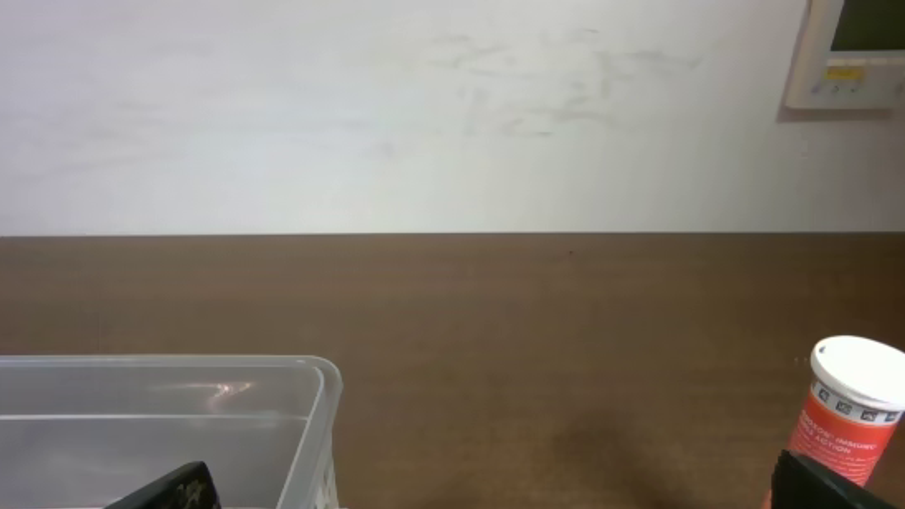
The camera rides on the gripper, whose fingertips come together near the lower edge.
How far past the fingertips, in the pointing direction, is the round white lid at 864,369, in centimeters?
7.9 centimeters
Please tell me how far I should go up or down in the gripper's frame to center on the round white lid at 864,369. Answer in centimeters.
down: 2.4 centimeters
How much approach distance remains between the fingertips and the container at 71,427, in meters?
0.140 meters
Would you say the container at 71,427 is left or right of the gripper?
left
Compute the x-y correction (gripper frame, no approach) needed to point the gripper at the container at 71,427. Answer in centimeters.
left: 20.1 centimeters, down: 9.8 centimeters
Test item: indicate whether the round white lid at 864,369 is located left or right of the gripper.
right
